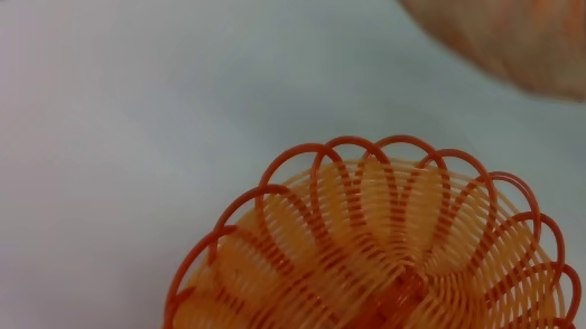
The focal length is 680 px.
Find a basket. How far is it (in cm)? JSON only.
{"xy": [371, 287], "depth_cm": 29.2}
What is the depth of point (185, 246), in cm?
29.8
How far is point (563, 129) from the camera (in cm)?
44.7
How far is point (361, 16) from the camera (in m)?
0.500
